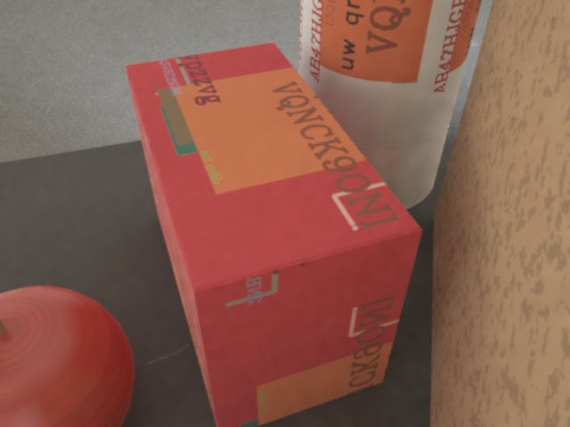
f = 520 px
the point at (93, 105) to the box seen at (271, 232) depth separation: 1931 mm
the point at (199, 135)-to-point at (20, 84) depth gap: 2017 mm
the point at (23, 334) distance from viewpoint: 145 mm
